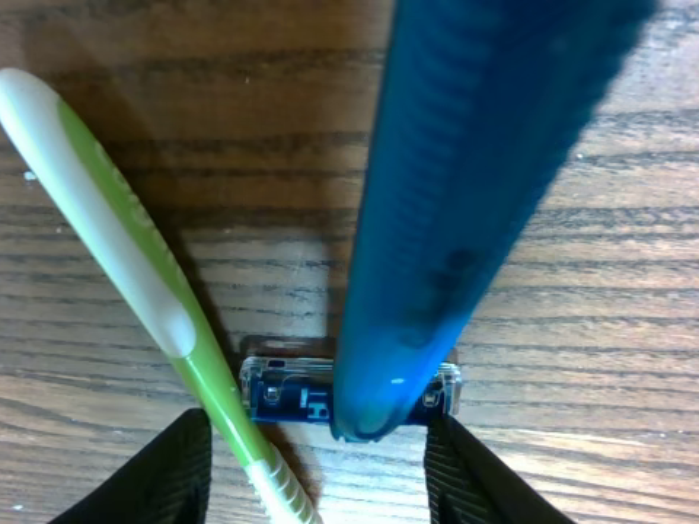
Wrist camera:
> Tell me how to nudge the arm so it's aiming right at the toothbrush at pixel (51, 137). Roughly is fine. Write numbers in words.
four centimetres left and six centimetres up
